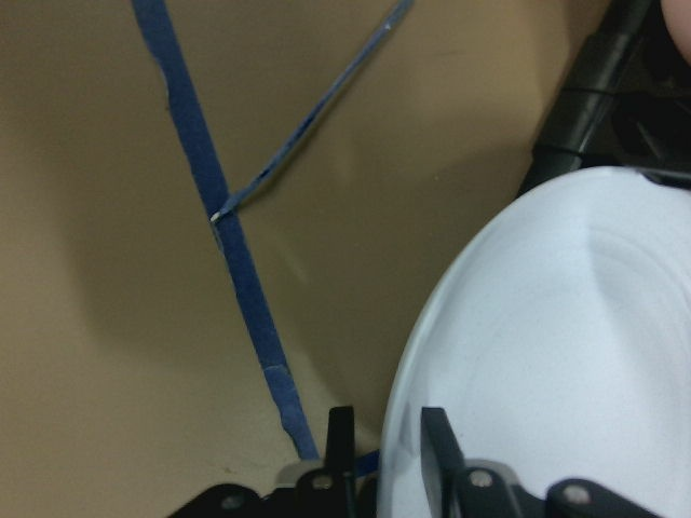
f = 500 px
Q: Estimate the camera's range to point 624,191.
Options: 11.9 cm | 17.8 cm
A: 17.8 cm
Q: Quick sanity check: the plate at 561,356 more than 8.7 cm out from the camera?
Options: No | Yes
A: Yes
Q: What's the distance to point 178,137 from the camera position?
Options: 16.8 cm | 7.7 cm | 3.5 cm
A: 16.8 cm
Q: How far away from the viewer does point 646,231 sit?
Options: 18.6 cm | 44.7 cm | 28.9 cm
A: 18.6 cm
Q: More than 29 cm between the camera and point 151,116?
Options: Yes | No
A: No
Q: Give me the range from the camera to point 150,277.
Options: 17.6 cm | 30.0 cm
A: 17.6 cm
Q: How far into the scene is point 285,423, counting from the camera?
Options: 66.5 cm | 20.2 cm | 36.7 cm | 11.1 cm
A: 20.2 cm
